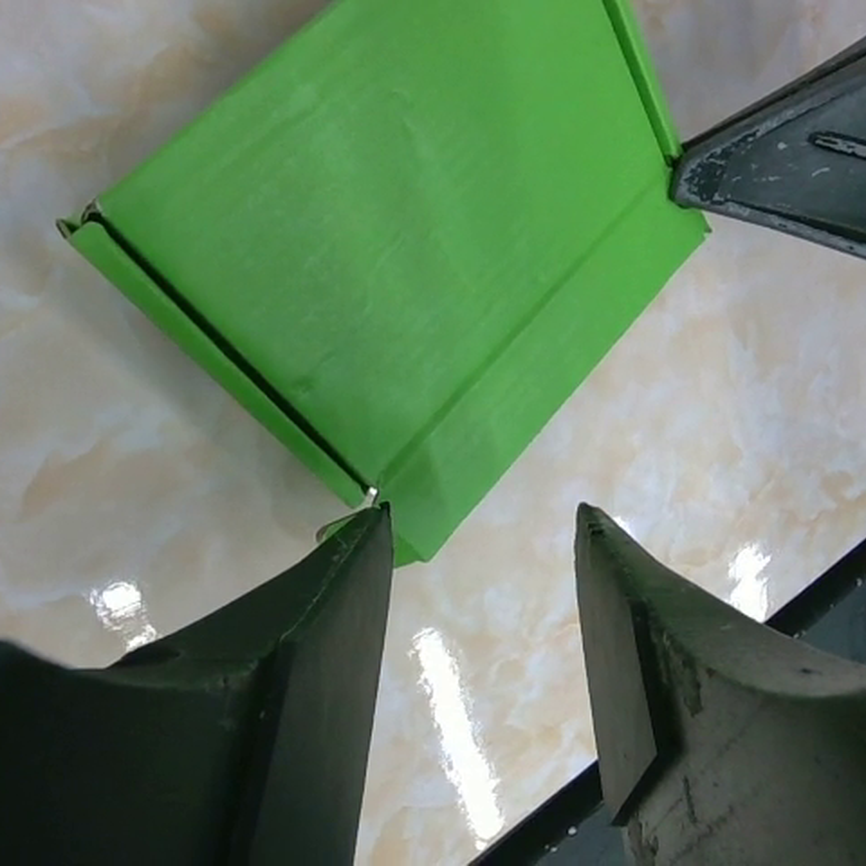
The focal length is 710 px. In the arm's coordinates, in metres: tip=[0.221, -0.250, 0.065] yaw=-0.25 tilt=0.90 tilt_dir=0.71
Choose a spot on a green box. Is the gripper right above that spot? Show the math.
Green box: pixel (405, 235)
Where the gripper would land: (424, 500)
Offset right in the image ≈ -0.008 m
Offset up in the image ≈ 0.060 m
Image right, in the arm's axes = (cos(yaw), sin(yaw)) = (cos(-0.25), sin(-0.25)) = (0.969, -0.247)
Image up, in the arm's axes = (-sin(yaw), cos(yaw)) = (0.247, 0.969)
Move = offset right · image right + offset up · image up = -0.008 · (0.969, -0.247) + 0.060 · (0.247, 0.969) = (0.007, 0.060) m
Goal = tip + move = (0.221, -0.250) + (0.007, 0.060) = (0.228, -0.190) m
Length of the move = √(0.007² + 0.060²) = 0.060 m
Lined up (within 0.02 m)? 0.060 ≥ 0.02, so no
